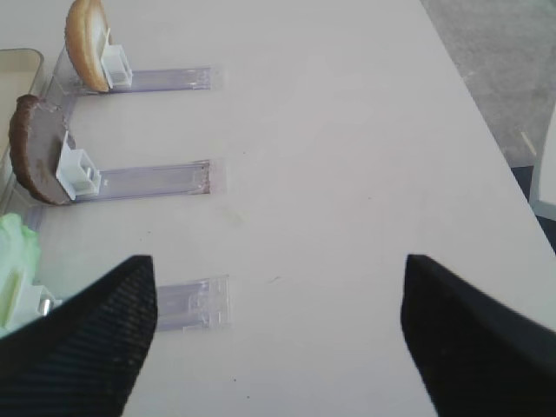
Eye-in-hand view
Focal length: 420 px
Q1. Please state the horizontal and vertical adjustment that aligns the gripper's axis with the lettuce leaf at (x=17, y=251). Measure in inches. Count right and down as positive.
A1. (-7.1, 3.0)

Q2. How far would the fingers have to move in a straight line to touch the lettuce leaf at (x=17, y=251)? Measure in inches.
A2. 9.8

